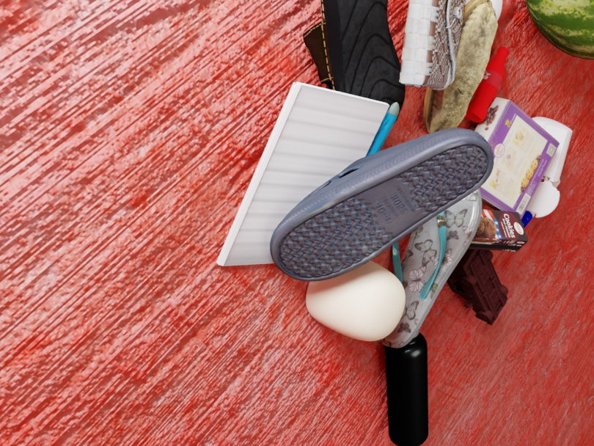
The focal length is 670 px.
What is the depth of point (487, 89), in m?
0.970
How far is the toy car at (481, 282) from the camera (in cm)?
106.8
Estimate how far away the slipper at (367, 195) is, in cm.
73.7
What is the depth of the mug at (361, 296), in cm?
83.5
